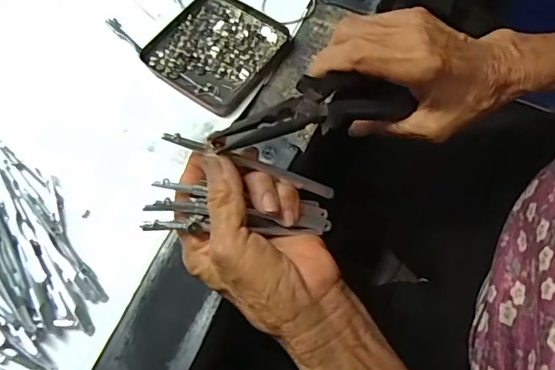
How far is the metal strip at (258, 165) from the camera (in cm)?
28.2
